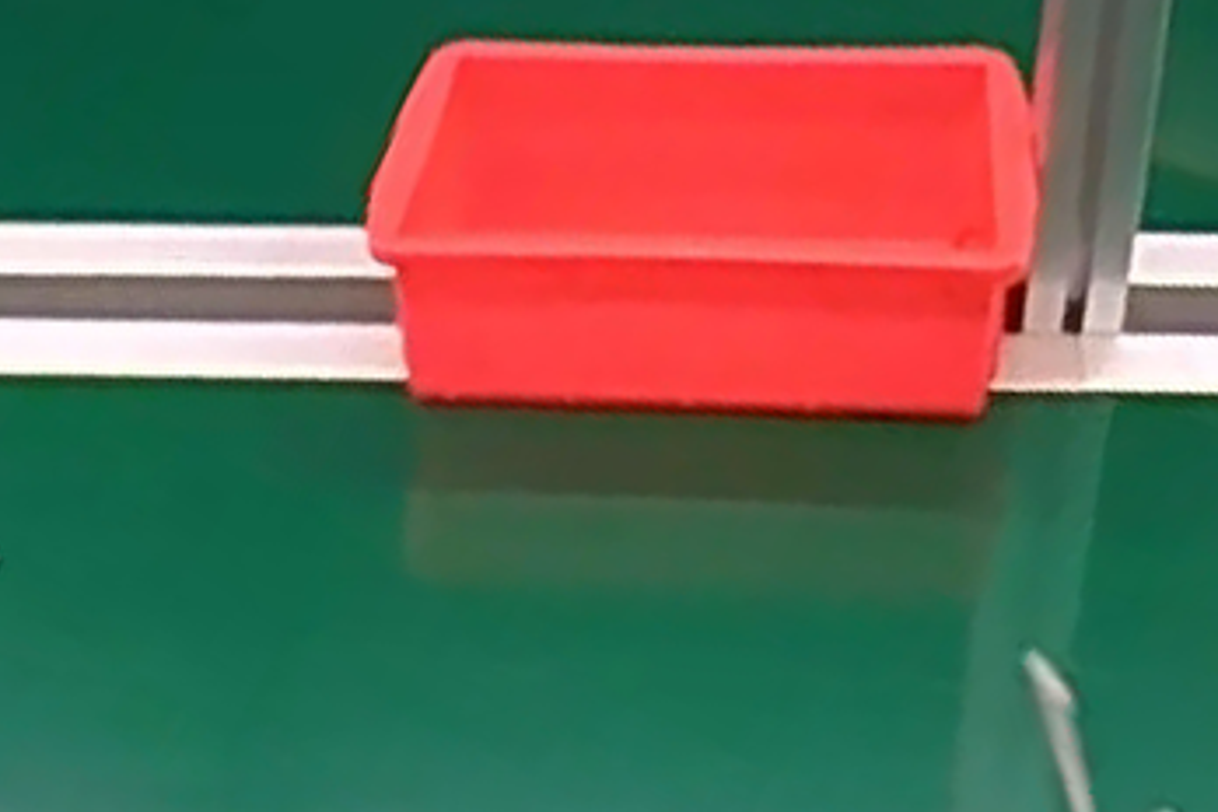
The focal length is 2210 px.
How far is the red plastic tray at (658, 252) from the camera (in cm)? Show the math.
Edges: (363, 226), (1033, 234)
Real size ≈ 26.9 cm
Size in pixels = √((1033 − 363)² + (234 − 226)²) = 670 px
Depth = focal length × real size ÷ size in pixels = 2210 × 26.9 ÷ 670 = 88.7 cm
